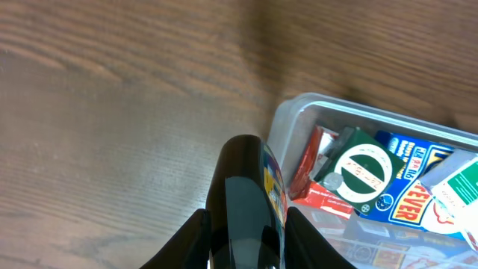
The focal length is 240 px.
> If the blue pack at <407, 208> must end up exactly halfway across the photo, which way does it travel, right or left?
Left.
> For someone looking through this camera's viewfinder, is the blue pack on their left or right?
Right.
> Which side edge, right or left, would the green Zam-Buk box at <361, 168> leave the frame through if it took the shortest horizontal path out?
Right.
